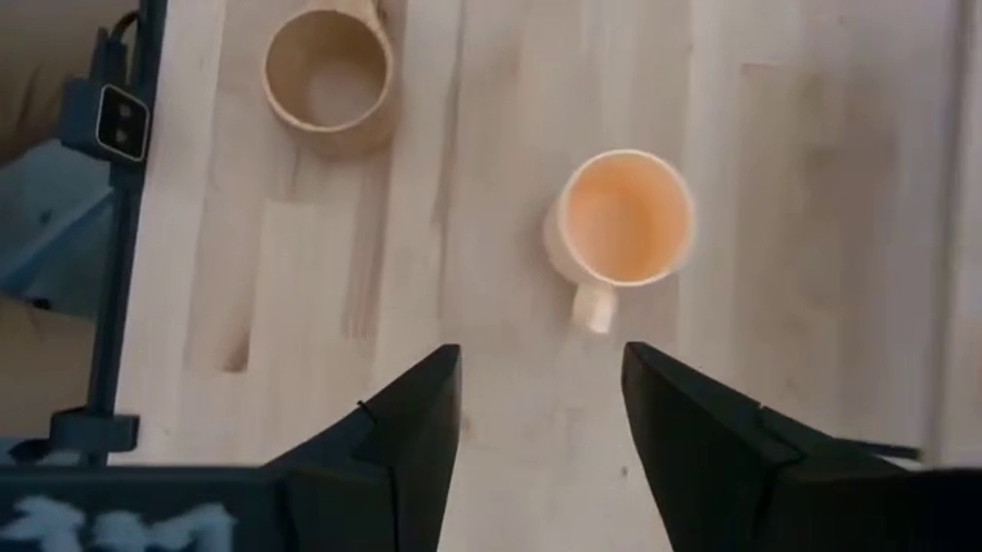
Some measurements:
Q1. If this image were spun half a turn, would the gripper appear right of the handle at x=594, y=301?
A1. yes

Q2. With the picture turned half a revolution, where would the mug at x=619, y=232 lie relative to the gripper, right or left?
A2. left

